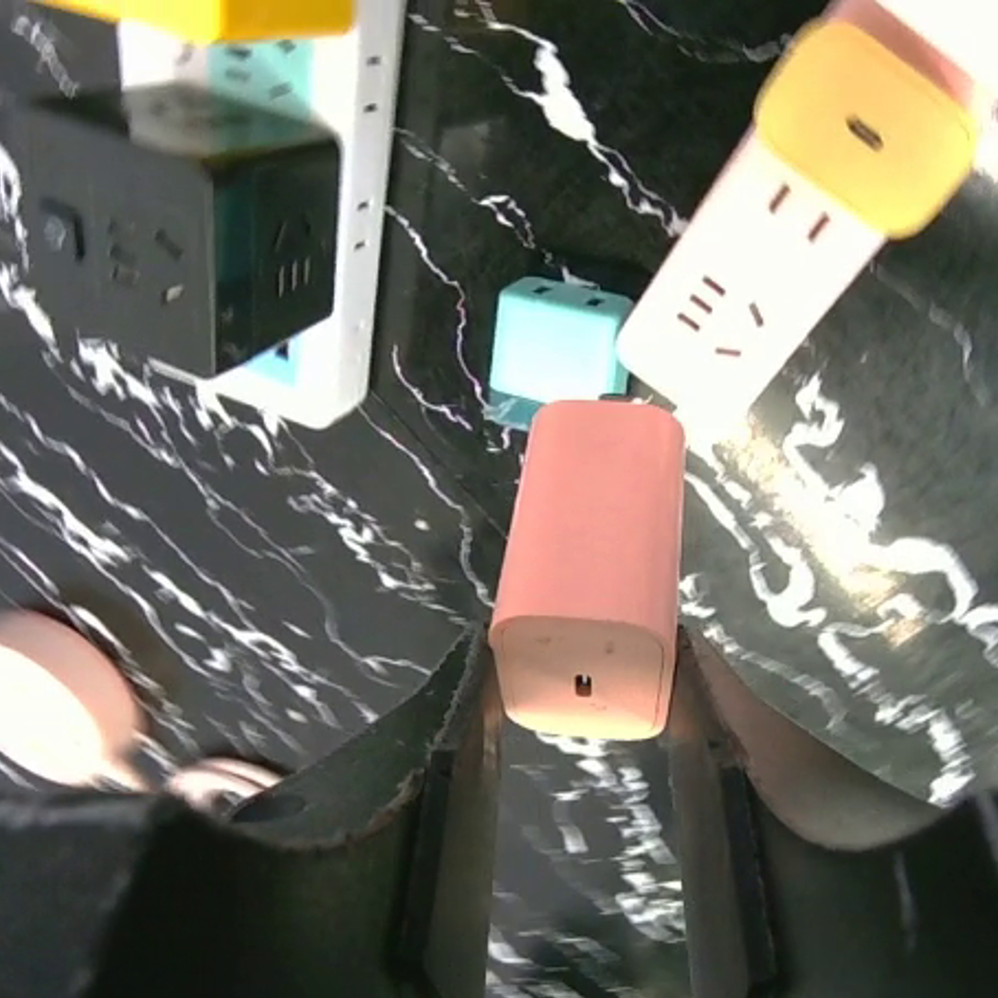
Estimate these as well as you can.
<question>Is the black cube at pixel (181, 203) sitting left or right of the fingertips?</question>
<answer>Left.</answer>
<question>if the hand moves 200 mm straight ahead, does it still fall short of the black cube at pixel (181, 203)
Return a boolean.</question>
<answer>False</answer>
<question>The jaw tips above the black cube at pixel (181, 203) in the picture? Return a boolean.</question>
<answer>False.</answer>
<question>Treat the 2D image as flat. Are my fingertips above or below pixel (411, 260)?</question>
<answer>Below.</answer>
